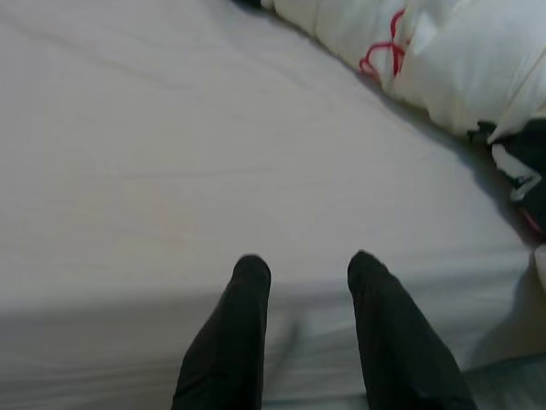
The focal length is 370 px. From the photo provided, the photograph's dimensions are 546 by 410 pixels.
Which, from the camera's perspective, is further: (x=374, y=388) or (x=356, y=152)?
(x=356, y=152)

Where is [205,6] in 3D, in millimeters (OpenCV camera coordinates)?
(-58, -171, 326)

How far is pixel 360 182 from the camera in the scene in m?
0.247

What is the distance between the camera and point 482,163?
0.286 m

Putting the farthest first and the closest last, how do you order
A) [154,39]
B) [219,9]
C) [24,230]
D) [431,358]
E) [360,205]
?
[219,9], [154,39], [360,205], [24,230], [431,358]

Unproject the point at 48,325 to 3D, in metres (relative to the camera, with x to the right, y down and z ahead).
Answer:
(-0.103, 0.056, 0.174)

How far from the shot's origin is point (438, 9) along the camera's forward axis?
0.924 feet

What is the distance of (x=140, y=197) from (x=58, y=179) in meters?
0.043

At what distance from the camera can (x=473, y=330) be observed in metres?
0.270

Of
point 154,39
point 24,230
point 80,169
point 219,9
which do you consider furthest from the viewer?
point 219,9

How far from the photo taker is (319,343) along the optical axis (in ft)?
0.762

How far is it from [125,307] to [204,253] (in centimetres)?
4.5

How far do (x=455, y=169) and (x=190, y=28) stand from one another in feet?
0.767

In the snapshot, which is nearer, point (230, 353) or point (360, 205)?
point (230, 353)

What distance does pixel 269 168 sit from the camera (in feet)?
0.777

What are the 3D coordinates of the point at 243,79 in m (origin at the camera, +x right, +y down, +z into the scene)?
(-0.021, -0.094, 0.281)

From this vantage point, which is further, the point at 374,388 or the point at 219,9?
the point at 219,9

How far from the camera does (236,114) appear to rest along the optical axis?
0.257 m

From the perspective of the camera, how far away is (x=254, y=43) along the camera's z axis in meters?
0.310

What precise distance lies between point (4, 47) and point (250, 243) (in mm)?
210

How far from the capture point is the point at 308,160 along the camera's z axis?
0.248 metres

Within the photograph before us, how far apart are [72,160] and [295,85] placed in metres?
0.166

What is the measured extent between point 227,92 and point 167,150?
6.9cm
